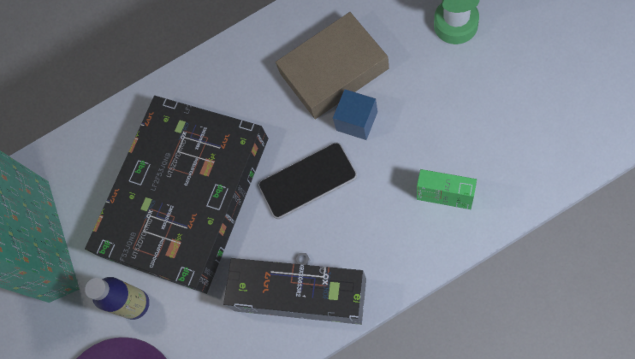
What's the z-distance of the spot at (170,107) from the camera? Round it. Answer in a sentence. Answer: Relative to the camera, the spot at (170,107) sits at a depth of 119cm.
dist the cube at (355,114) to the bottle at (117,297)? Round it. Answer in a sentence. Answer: The distance of the cube at (355,114) from the bottle at (117,297) is about 46cm.
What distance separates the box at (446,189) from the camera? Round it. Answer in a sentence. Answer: In this image, the depth of the box at (446,189) is roughly 106cm.
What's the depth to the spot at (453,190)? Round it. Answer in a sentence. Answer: The estimated depth of the spot at (453,190) from the camera is 106cm.
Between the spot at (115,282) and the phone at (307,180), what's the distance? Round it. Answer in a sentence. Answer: The spot at (115,282) and the phone at (307,180) are 34cm apart.
